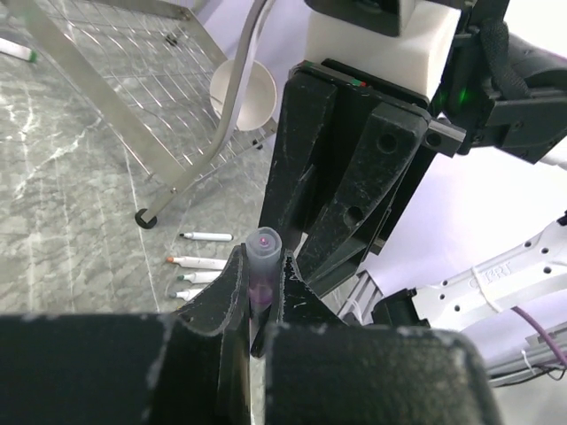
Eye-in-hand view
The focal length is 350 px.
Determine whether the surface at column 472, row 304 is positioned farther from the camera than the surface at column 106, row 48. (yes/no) No.
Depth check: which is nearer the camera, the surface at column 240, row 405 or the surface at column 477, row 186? The surface at column 240, row 405.
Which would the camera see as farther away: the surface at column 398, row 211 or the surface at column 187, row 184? The surface at column 187, row 184.
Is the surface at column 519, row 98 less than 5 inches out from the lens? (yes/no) No.
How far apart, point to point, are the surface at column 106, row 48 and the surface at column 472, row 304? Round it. 24 inches.
